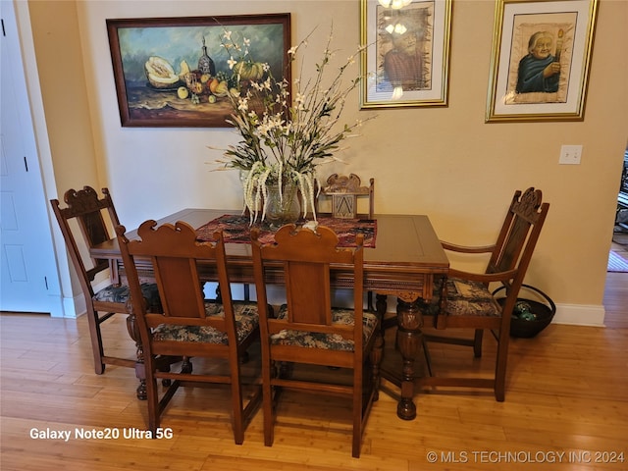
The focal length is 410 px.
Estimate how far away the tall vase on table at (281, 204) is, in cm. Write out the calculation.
Edges: (283, 184), (283, 224)
Actual size ≈ 21.3 cm
Apparent size = 224 − 184 = 40 px
Distance from the camera = focal length × actual size ÷ apparent size = 410 × 21.3 ÷ 40 = 218.3 cm
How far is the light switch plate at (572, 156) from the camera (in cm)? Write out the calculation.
Edges: (559, 154), (581, 154)
Actual size ≈ 14.0 cm
Apparent size = 581 − 559 = 22 px
Distance from the camera = focal length × actual size ÷ apparent size = 410 × 14.0 ÷ 22 = 260.9 cm
